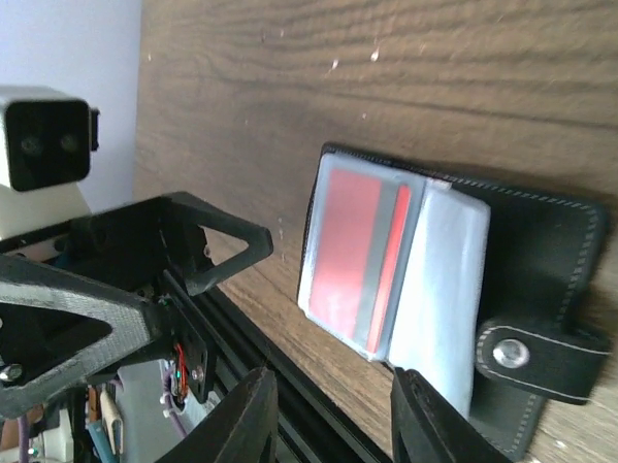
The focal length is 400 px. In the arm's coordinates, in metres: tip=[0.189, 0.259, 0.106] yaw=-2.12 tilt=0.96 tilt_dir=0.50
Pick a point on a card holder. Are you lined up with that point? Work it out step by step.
Card holder: pixel (547, 236)
Where the gripper would land if lowered vertically: (478, 349)
Error right in the image ≈ 0.010 m
Error up in the image ≈ 0.038 m
Image right, in the arm's axes = (cos(yaw), sin(yaw)) = (cos(-2.12), sin(-2.12)) = (-0.522, -0.853)
Image up, in the arm's axes = (-sin(yaw), cos(yaw)) = (0.853, -0.522)
Move = error right * image right + error up * image up = 0.010 * (-0.522, -0.853) + 0.038 * (0.853, -0.522) = (0.027, -0.028) m
Goal = tip + move = (0.189, 0.259) + (0.027, -0.028) = (0.216, 0.231) m
Length of the move = sqrt(0.027^2 + (-0.028)^2) = 0.039 m
Lined up (within 0.02 m)? 0.039 >= 0.02, so no
